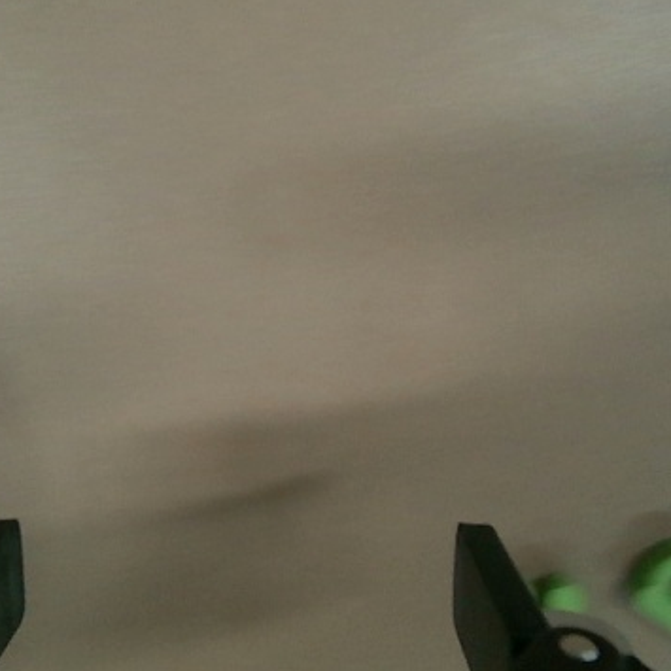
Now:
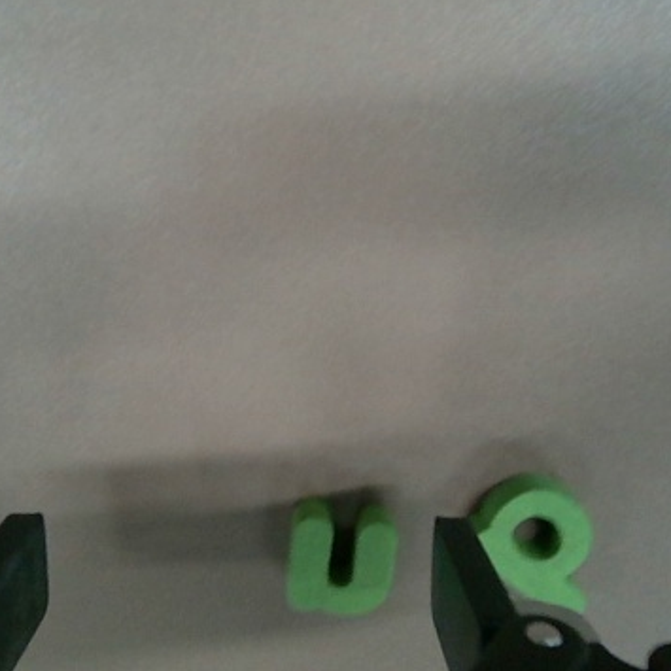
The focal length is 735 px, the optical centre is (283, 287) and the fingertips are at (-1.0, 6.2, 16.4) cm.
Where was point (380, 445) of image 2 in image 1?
[533, 512]
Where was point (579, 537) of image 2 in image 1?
out of view
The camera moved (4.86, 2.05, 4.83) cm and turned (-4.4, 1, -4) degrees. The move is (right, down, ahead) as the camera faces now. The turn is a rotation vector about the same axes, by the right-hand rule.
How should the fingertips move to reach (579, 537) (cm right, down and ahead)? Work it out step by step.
Match in image 1: out of view, so can't triangulate
Estimated depth ~ 16.3 cm
Right of the camera = (x - centre x) * depth / focal length = (579 - 283) * 16.3 / 735 = 6.6 cm
Down from the camera = (y - centre y) * depth / focal length = (537 - 287) * 16.3 / 735 = 5.5 cm
Offset = (right, down, depth) - fingertips = (6.6, 5.5, 16.3) - (-1.0, 6.2, 16.4) = (7.6, -0.7, -0.1) cm
Between the fingers? no
